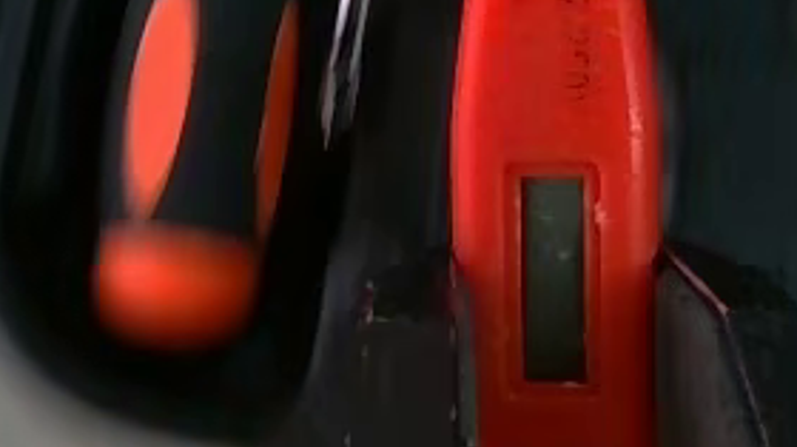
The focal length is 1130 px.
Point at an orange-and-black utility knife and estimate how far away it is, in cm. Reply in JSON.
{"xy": [556, 112], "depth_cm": 8.9}
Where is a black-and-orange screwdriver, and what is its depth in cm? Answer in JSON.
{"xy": [209, 61], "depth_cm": 14.3}
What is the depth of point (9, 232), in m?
0.139
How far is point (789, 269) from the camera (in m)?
0.154
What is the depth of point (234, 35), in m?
0.145
